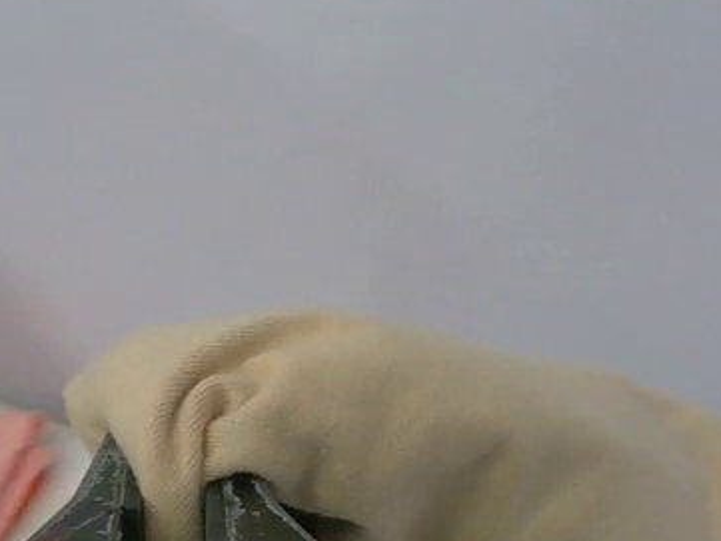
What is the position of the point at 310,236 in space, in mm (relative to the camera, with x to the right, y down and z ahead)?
(-36, -23, 605)

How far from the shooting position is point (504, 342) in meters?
0.597

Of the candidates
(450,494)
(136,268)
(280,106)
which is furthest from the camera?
(136,268)

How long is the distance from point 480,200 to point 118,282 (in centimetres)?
33.0

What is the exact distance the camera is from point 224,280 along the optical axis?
26.19 inches

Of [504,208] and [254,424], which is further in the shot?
[504,208]

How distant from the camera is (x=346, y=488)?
0.409ft

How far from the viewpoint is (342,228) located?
590 mm

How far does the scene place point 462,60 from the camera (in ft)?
1.610

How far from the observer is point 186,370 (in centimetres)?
11.8

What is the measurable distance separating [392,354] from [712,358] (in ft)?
1.498

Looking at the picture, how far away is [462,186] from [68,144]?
302mm

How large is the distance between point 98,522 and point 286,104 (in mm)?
472

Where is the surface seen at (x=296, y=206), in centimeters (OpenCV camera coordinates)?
(-4.5, -4.3, 59.4)

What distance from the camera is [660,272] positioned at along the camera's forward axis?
0.523m

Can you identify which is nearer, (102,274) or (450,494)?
(450,494)

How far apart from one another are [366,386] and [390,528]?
22 mm

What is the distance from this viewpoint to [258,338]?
12.7cm

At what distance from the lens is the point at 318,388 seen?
12.4cm

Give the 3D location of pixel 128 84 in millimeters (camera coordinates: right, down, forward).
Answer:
(-160, -128, 585)

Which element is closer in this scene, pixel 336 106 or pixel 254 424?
pixel 254 424

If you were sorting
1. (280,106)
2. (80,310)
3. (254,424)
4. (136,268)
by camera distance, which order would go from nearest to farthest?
(254,424) < (280,106) < (136,268) < (80,310)

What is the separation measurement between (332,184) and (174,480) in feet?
1.538
